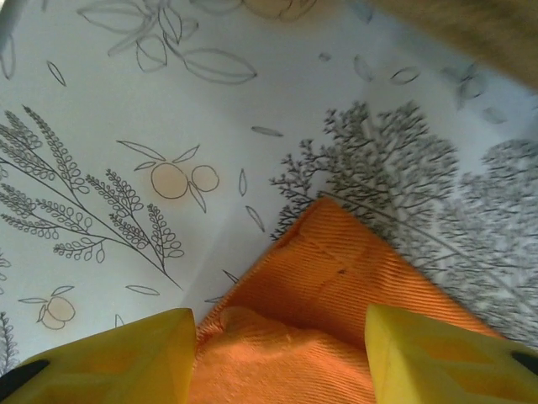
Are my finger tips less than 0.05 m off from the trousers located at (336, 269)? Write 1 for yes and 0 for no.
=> 1
